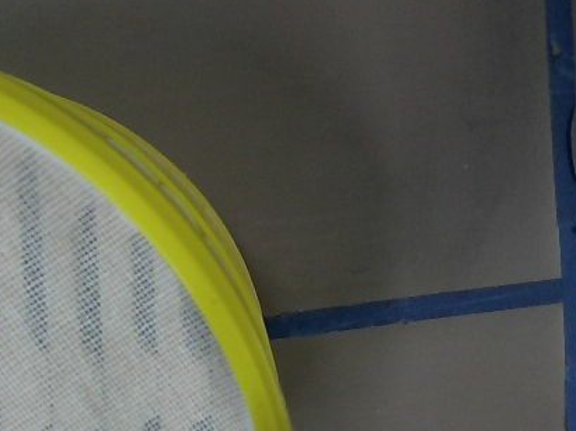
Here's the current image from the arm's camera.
- So how far away from us is pixel 358,129 in this picture (cm)? No need to be exact. Say it as you would aloud.
- Twenty-five centimetres
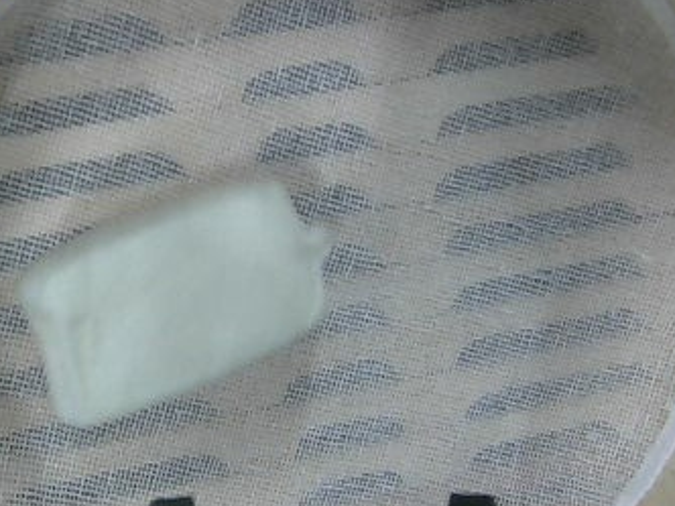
- So how far away from us is pixel 466,395 in this picture (cm)? No need to be exact. Say it as you would aloud.
- Twenty-six centimetres
